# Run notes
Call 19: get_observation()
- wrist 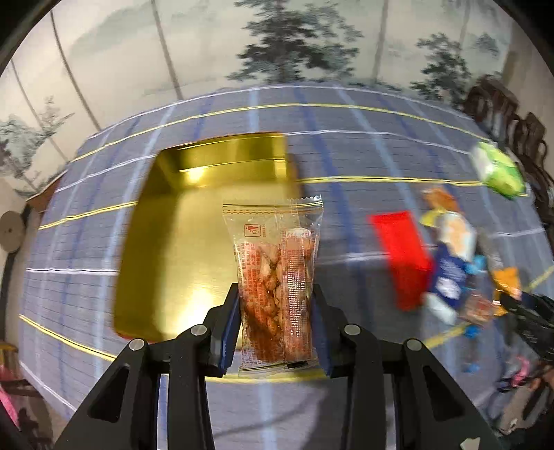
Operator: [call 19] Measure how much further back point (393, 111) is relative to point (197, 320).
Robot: Point (393, 111) sits 18.0 cm further back.
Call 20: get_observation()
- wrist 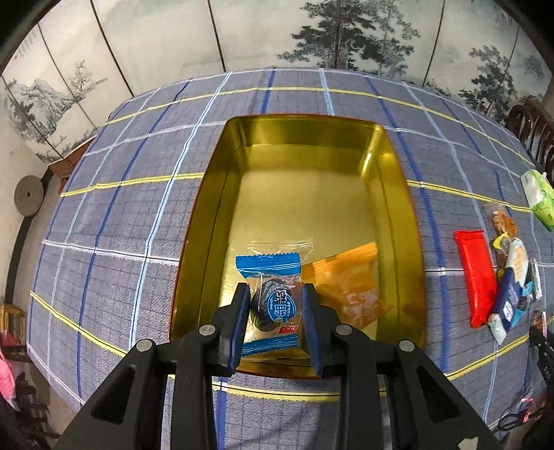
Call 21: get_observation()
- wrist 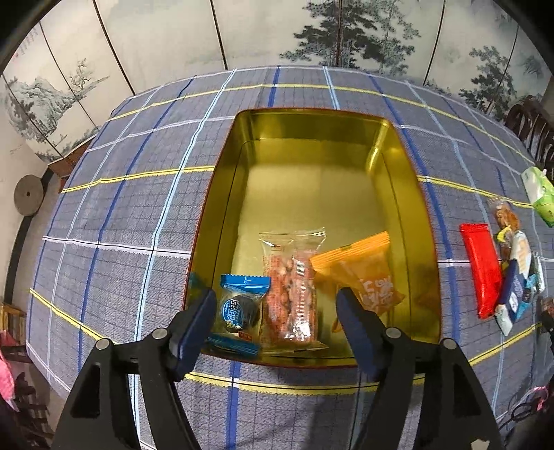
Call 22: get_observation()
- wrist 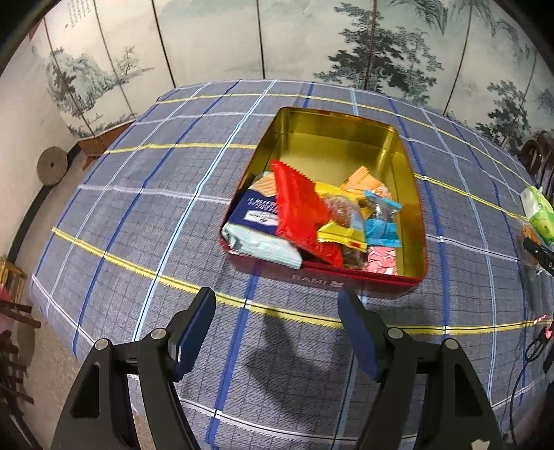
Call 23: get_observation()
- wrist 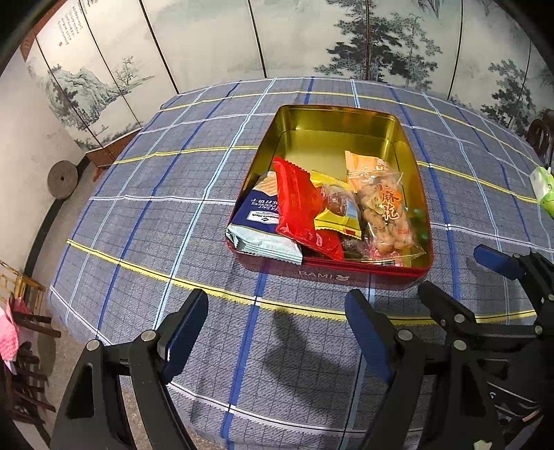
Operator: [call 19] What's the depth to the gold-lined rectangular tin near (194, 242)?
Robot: Roughly 22.9 cm from the viewpoint.
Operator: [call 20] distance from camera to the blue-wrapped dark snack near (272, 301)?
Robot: It's roughly 11.0 cm from the lens.
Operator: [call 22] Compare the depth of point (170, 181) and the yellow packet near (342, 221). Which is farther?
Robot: Point (170, 181) is deeper.
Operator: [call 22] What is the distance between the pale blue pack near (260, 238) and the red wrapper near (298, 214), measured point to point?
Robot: Looks like 3.2 cm.
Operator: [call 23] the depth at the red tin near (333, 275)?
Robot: Estimated at 16.9 cm.
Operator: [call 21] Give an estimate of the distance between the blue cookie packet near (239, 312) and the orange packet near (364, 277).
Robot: It comes to 8.9 cm.
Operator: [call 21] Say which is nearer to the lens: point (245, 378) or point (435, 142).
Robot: Point (245, 378) is in front.
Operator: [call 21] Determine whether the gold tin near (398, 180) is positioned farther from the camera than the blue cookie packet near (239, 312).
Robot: Yep
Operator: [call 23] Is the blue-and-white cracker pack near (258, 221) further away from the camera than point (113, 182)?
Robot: Nope
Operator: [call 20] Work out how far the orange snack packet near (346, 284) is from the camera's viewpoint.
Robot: It's 13.8 cm away.
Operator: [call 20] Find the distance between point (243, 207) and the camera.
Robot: Depth: 21.5 cm.
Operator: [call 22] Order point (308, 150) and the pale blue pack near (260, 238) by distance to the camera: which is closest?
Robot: Looks like the pale blue pack near (260, 238).
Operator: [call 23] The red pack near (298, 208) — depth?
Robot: Looks like 15.5 cm.
